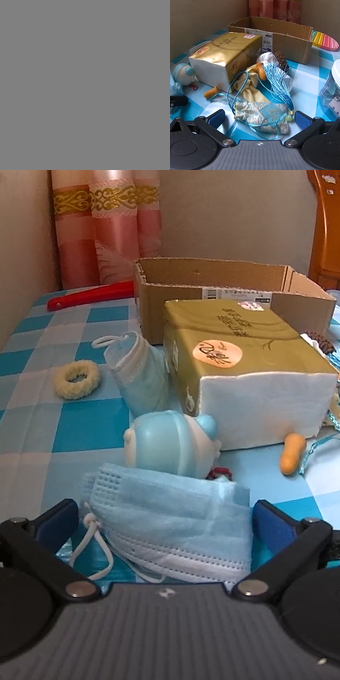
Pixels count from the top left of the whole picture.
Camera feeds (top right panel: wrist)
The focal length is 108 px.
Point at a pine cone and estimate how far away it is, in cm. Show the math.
Location: (281, 59)
Edge pixels: (277, 51), (287, 73)
Size in the image = √((287 − 277)² + (73 − 51)²) = 24 px
True size ≈ 4.7 cm
Distance from the camera = focal length × true size / size in the image = 108 × 4.7 / 24 = 21.2 cm
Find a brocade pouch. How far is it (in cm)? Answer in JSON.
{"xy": [263, 117], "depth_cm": 12.9}
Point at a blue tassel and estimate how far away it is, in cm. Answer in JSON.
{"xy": [278, 85], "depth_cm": 16.0}
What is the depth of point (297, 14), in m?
0.786
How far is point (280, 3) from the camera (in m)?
0.483
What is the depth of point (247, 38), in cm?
20.3
